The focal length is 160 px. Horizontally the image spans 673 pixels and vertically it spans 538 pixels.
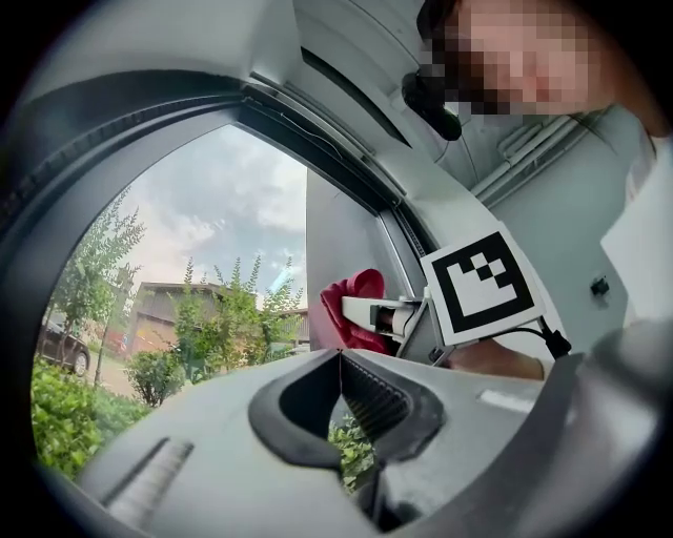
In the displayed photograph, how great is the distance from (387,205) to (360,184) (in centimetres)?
16.1

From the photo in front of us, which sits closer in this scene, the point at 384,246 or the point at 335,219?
the point at 384,246

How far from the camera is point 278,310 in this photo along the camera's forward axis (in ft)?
6.945

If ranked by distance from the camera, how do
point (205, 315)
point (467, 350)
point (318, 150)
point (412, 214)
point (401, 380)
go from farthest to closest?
point (205, 315), point (412, 214), point (318, 150), point (467, 350), point (401, 380)

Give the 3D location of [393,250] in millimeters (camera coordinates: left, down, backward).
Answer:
(-208, -67, -565)

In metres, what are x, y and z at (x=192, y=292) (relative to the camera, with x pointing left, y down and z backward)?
(1.885, 0.315, -1.635)

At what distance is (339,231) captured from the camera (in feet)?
3.526

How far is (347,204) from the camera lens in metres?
1.089

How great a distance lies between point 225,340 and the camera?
1.709 meters

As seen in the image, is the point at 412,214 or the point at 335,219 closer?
the point at 412,214

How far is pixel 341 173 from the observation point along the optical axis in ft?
1.631

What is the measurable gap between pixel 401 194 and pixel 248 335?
230.4 cm

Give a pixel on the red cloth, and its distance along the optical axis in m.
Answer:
[365,283], 0.197 m

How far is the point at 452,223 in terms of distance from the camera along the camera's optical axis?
482 mm

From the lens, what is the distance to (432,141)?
1.156m

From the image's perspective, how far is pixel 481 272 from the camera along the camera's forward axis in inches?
3.00

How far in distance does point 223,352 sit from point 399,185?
2.490 meters

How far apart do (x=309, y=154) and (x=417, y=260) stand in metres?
0.485
